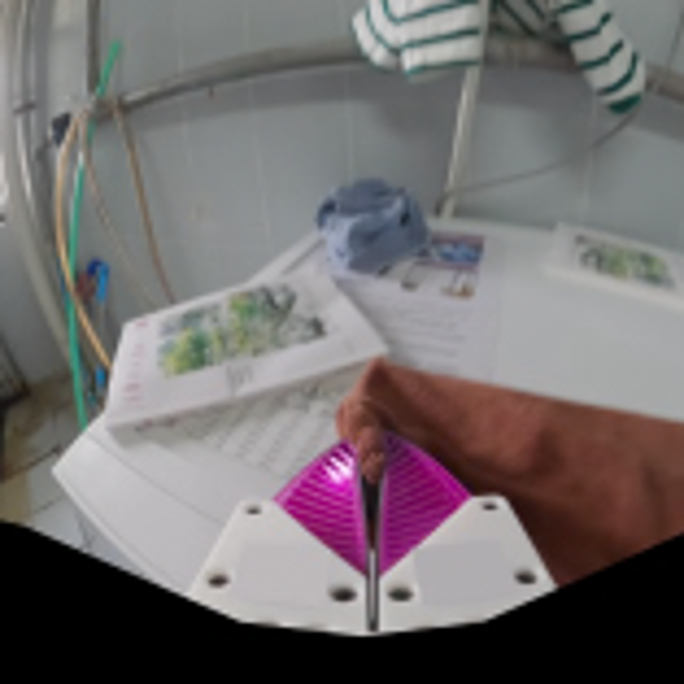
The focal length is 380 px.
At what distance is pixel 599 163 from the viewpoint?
1.410 feet

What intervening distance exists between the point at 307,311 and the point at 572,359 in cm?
24.9

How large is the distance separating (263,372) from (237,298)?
122mm

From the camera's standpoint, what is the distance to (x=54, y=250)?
1.206 m

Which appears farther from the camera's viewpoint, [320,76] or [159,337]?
[320,76]

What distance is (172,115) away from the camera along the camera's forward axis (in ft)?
2.258

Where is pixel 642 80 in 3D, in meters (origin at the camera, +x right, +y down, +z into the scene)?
(0.355, -0.293, 0.252)

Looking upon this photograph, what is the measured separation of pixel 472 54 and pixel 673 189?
16.54 inches

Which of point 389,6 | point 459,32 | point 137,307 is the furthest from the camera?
point 137,307

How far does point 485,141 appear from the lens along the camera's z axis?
19.32 inches

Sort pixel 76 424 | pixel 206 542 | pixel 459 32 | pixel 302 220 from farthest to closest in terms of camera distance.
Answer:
pixel 76 424, pixel 302 220, pixel 459 32, pixel 206 542

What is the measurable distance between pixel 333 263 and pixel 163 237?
2.220ft

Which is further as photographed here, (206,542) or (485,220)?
(485,220)

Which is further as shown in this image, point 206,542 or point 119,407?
point 119,407

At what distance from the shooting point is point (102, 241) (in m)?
1.064

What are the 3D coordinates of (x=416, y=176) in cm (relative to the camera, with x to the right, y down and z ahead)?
(12.0, -26.9, 57.3)

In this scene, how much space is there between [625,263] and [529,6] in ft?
1.188

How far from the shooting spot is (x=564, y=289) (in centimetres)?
37.5

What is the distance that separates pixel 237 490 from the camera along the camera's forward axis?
221mm

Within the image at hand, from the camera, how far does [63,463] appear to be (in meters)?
0.225

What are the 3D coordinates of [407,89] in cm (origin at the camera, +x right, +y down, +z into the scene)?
(9.9, -38.9, 49.2)

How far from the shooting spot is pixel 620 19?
0.872ft

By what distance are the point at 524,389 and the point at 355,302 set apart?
0.632 ft
